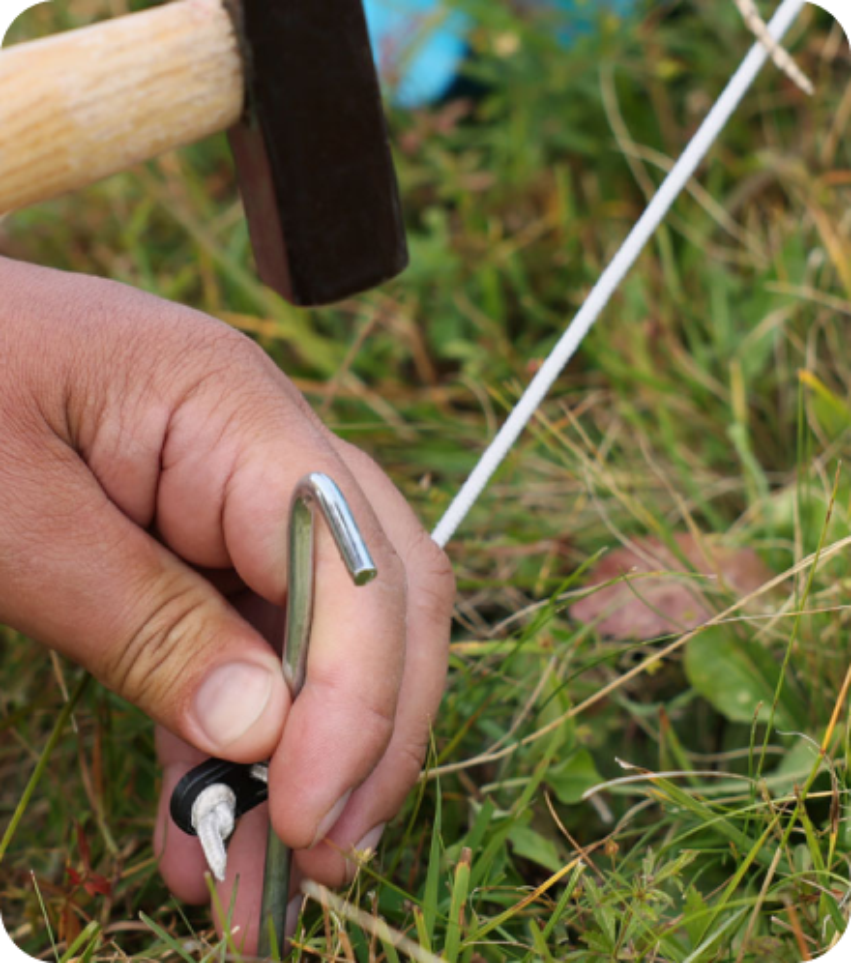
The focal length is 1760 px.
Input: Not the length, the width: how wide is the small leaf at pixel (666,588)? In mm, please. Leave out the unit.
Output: 25
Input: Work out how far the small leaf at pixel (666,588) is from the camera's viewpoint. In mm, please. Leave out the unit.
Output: 457
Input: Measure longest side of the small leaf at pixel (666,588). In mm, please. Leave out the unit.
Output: 51
